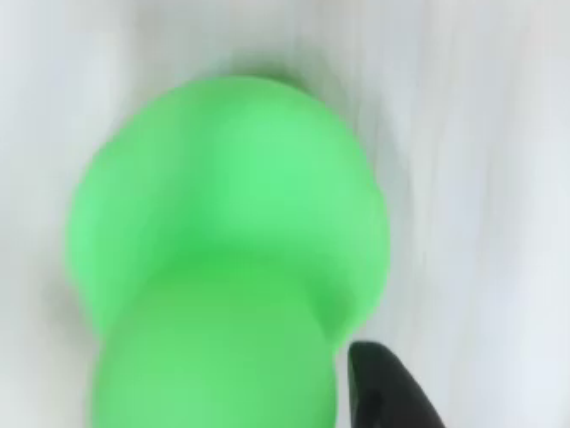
The camera depth at the point at column 529, row 216 is 141 mm.
From the look of it, the point at column 19, row 218 is 129 mm from the camera.
The estimated distance from the point at column 19, row 221 to the point at column 529, row 216 is 116 mm.
The segment joining the point at column 546, row 237 and the point at column 553, row 180 has a length of 13 mm.
The camera sees the point at column 546, row 237 at a depth of 142 mm.
From the look of it, the point at column 553, row 180 is 141 mm from the camera.
The camera depth at the point at column 33, row 45 is 124 mm.
